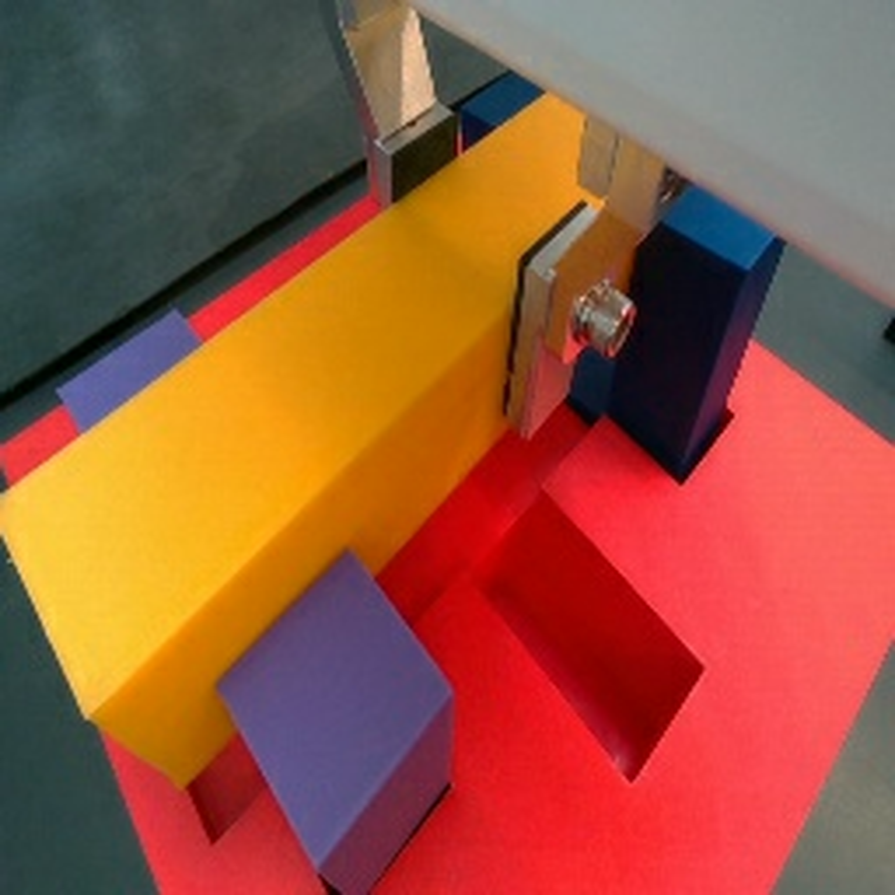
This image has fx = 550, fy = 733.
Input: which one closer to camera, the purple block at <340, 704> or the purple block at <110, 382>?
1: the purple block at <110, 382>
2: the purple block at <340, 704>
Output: 2
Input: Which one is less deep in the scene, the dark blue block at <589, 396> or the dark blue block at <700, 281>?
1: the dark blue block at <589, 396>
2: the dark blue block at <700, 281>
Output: 2
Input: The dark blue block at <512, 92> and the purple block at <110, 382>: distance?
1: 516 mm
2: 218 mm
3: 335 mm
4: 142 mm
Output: 4
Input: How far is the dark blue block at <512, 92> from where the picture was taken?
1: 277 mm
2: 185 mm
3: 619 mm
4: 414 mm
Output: 2
